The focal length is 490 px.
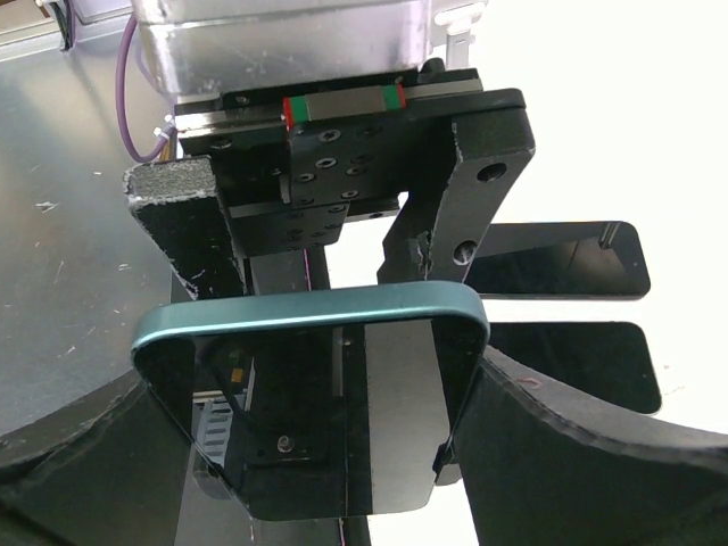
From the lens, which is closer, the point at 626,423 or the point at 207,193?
the point at 626,423

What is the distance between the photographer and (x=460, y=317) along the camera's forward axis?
99 mm

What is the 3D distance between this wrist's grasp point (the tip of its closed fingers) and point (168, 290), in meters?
0.343

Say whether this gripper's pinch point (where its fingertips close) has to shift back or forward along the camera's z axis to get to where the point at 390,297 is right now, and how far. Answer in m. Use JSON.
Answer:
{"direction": "back", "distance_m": 0.050}

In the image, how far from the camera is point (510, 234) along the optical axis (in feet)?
1.436

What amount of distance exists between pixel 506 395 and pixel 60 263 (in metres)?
0.510

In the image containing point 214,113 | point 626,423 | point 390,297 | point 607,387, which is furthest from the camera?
point 607,387

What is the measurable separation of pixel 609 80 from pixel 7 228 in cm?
66.0

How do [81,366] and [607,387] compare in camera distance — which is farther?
[81,366]

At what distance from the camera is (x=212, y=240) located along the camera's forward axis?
0.131 m

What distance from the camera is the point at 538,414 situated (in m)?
0.084

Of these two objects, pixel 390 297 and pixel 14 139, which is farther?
pixel 14 139

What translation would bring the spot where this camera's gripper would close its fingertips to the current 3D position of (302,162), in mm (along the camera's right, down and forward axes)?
(-3, -49, -18)

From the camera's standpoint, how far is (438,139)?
13.1 cm

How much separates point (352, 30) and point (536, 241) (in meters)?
0.354

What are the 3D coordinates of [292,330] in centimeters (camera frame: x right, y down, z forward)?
(-1.4, 1.1, 9.5)

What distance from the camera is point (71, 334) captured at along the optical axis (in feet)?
1.425

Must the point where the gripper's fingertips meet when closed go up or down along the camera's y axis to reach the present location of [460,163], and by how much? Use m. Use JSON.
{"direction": "up", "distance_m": 0.046}

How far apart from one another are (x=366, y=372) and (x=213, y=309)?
1.43 inches

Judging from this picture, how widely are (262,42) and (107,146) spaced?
534mm

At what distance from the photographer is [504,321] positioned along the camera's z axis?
0.400m

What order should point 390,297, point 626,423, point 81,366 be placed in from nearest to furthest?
point 626,423, point 390,297, point 81,366

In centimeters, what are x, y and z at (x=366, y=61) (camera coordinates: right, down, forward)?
(0.0, -5.1, 11.9)

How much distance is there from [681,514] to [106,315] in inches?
18.71

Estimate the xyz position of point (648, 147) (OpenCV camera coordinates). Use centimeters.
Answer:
(26.2, -11.6, 47.5)

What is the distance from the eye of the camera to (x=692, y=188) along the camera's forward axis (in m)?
0.448

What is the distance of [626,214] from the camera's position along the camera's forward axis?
440mm
